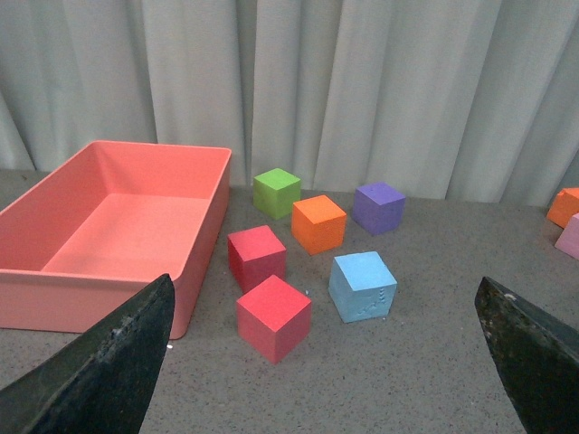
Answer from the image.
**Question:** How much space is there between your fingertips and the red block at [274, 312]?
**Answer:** 28.9 centimeters.

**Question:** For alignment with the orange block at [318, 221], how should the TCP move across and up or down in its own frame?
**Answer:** 3.4 centimeters to the right; 19.5 centimeters down.

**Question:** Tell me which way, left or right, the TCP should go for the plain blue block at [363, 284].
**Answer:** Right.

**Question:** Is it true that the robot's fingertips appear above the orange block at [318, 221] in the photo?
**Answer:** No.

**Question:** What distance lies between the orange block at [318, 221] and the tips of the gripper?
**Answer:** 42.7 centimeters.

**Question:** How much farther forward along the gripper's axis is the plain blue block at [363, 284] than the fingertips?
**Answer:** 25.0 centimeters.

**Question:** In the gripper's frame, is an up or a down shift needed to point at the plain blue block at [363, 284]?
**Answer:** Down.

